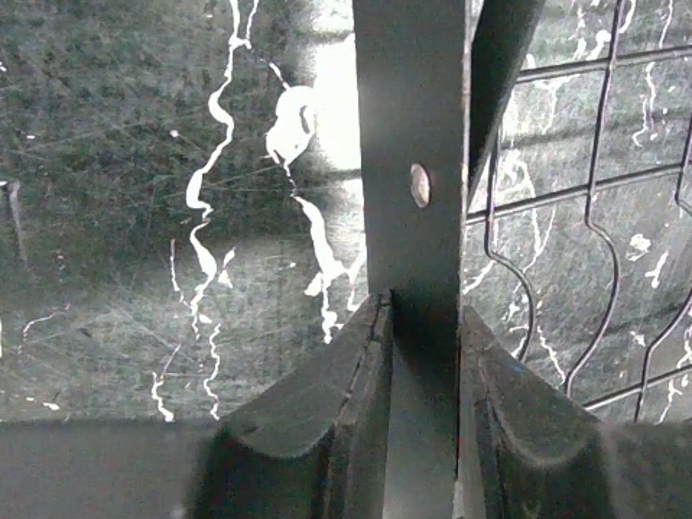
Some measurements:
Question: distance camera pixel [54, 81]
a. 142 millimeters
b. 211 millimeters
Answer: a.

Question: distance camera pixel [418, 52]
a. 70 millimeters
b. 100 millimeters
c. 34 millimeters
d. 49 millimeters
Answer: b.

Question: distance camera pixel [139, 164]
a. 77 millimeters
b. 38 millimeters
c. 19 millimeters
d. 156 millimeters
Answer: d.

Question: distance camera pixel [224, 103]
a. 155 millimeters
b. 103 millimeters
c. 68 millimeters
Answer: a.

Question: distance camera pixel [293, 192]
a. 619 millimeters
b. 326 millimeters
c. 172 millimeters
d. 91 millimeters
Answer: c.

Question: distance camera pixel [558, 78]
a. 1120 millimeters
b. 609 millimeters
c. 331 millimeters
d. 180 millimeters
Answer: d.

